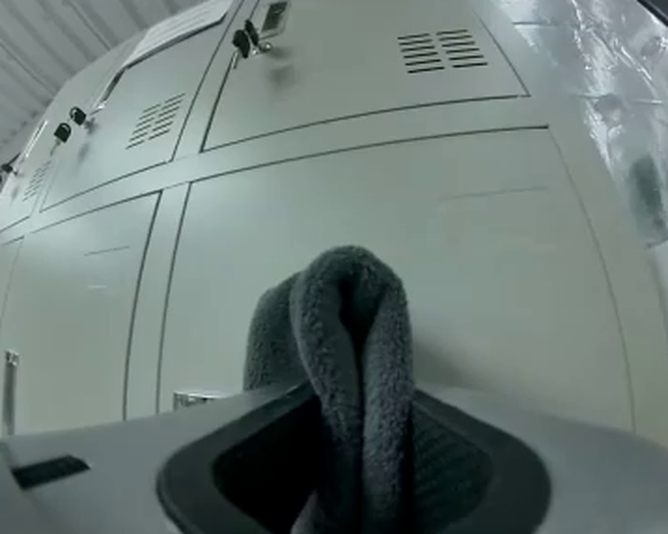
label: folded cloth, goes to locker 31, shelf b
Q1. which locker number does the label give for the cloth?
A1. locker 31

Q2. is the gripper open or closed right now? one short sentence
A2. it's closed on a folded piece of cloth.

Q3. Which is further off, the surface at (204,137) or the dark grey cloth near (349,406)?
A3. surface at (204,137)

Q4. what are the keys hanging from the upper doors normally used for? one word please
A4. unlocking

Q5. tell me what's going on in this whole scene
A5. a fuzzy dark grey cloth is folded over and held at the gripper, near the bottom of the view. behind it is a wall of pale locker doors, some with vent slots and keys hanging from their locks. there's shiny silvery material off to the right and a ribbed surface at the top left.

